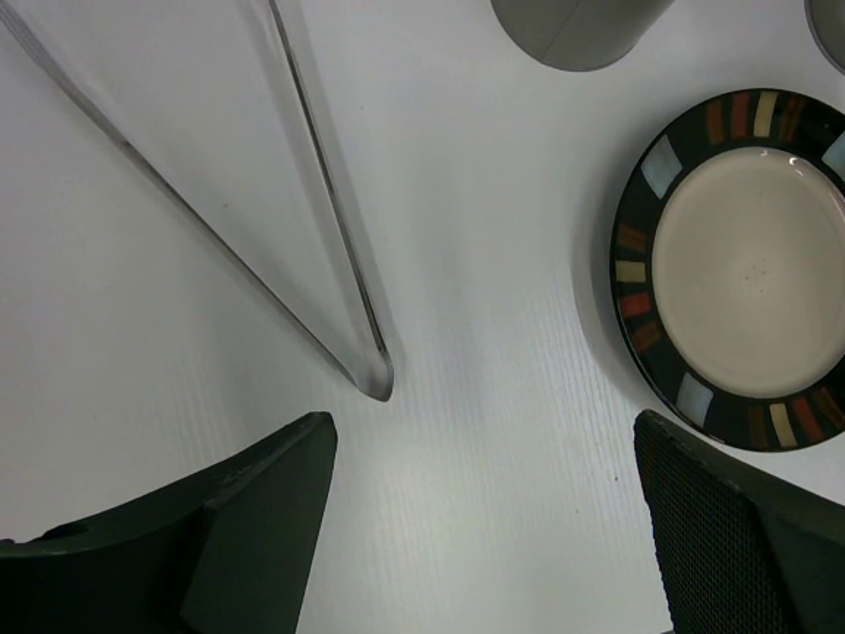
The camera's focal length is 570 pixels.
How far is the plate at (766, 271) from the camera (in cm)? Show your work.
True size ≈ 22.1 cm
Edges: (767, 90), (767, 450)
Size in the image = 450 - 90 = 360 px
Depth = focal length × true size / size in the image = 570 × 22.1 / 360 = 35.0 cm
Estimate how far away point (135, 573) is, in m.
0.067
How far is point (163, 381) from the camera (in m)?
0.299
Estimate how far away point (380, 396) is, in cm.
32.3
